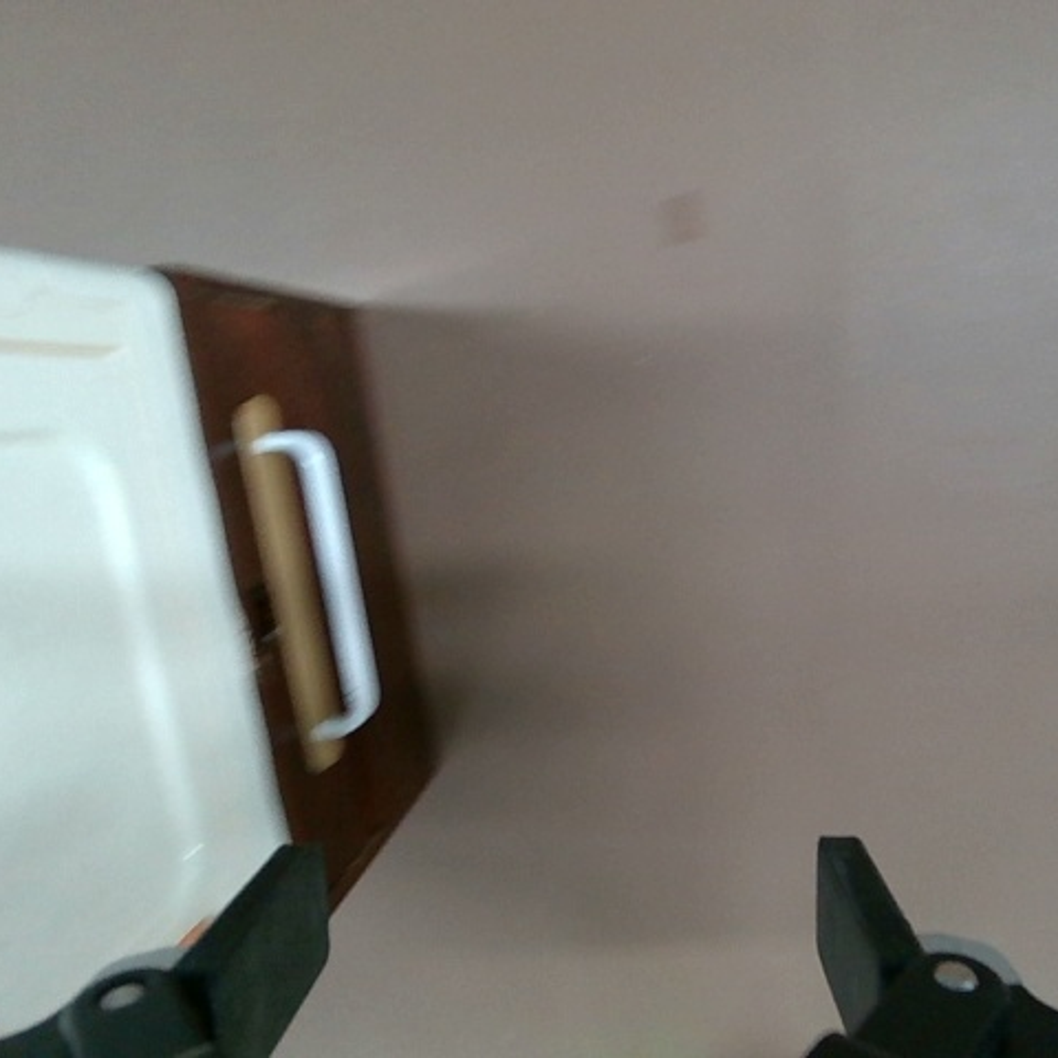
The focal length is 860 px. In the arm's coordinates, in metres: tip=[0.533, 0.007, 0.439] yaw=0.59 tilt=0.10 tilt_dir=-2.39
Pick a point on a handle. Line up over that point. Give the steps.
Handle: pixel (338, 578)
Spot straight below the gripper: (670, 500)
Offset right in the image ≈ -0.187 m
Offset up in the image ≈ -0.028 m
Image right, in the arm's axes = (cos(yaw), sin(yaw)) = (cos(0.59), sin(0.59)) = (0.831, 0.556)
Image up, in the arm's axes = (-sin(yaw), cos(yaw)) = (-0.556, 0.831)
Move = offset right * image right + offset up * image up = -0.187 * (0.831, 0.556) + (-0.028) * (-0.556, 0.831) = (-0.140, -0.127) m
Goal = tip + move = (0.533, 0.007) + (-0.140, -0.127) = (0.393, -0.120) m
Length of the move = sqrt((-0.140)^2 + (-0.127)^2) = 0.189 m
Lined up before the move (within 0.02 m)? 0.189 >= 0.02, so no
